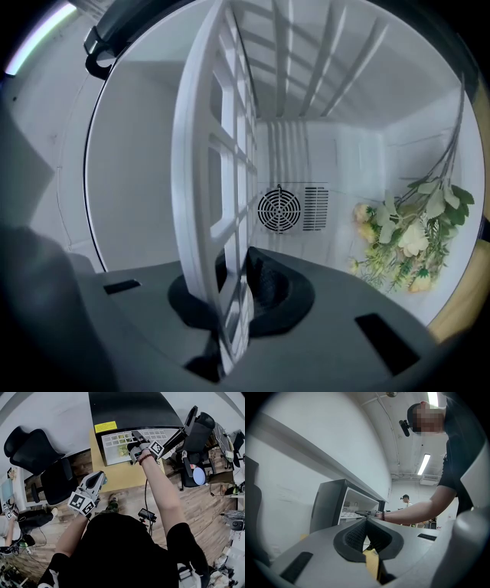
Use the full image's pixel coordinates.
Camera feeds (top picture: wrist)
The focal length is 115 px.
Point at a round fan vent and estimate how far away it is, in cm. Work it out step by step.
Pixel: (280, 208)
Endpoints: (264, 225), (294, 195)
Apparent size = √((294 - 264)² + (225 - 195)²) = 42 px
Physical size ≈ 7.8 cm
Depth = focal length · physical size / apparent size = 115 · 7.8 / 42 = 21.4 cm
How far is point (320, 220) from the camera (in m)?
0.20
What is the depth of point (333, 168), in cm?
18.7
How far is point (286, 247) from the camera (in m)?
0.21
